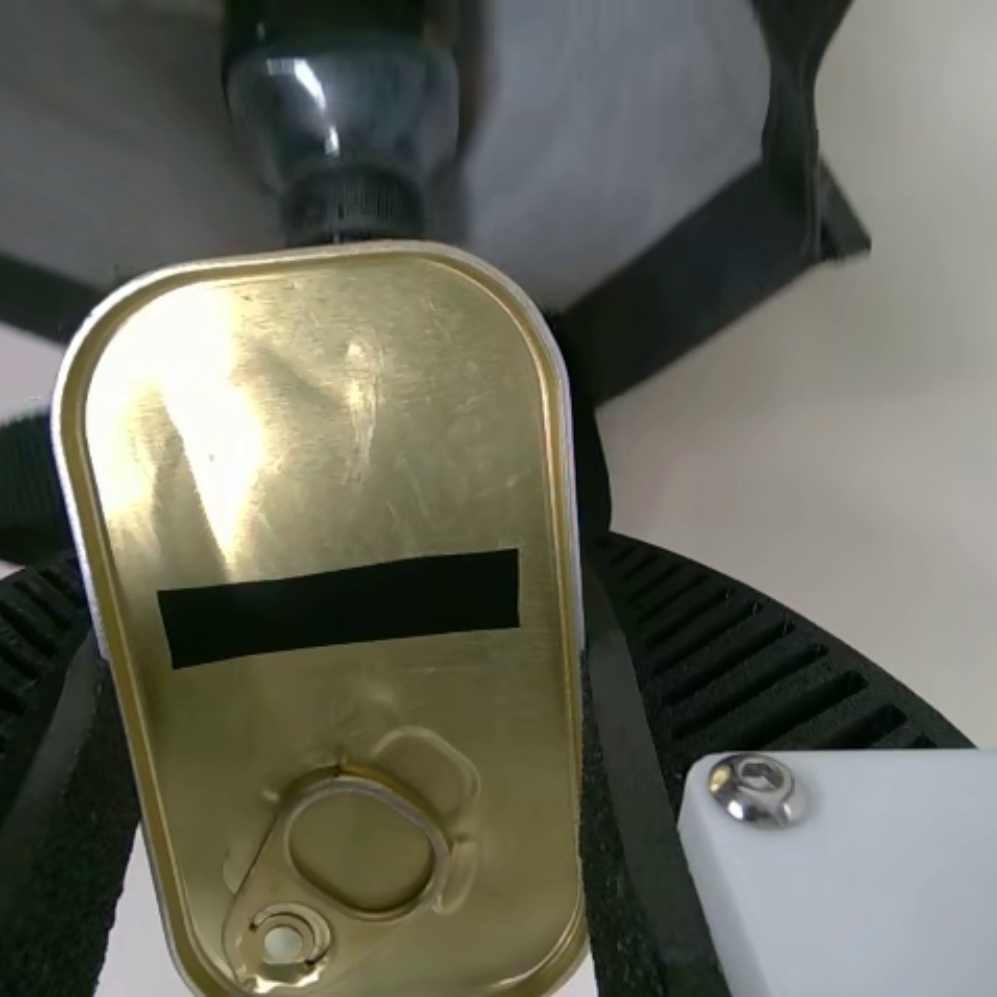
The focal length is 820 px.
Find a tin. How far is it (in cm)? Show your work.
Location: (311, 443)
Edges: (98, 641), (579, 612)
Span in the image = √((579 − 98)² + (641 − 612)²) = 482 px
Physical span ≈ 5.5 cm
Distance from the camera = focal length × physical span ÷ span in the image = 820 × 5.5 ÷ 482 = 9.4 cm
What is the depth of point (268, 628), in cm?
9.3
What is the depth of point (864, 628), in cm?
22.8
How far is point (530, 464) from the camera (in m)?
0.09
